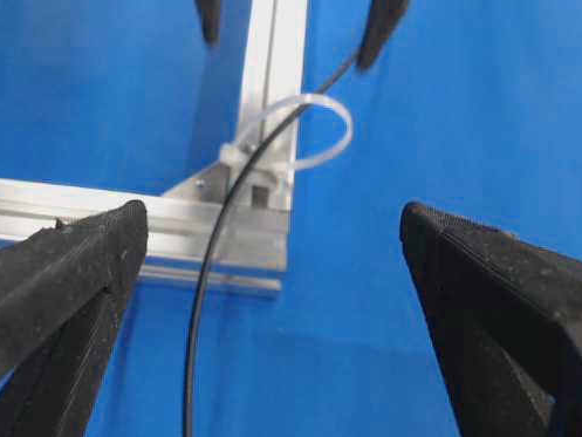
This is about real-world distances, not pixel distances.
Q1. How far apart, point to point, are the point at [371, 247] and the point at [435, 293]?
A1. 22.0 centimeters

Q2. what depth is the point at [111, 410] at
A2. 30.2 centimeters

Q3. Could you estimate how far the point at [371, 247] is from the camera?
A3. 35.8 centimeters

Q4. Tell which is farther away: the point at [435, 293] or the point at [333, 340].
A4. the point at [333, 340]

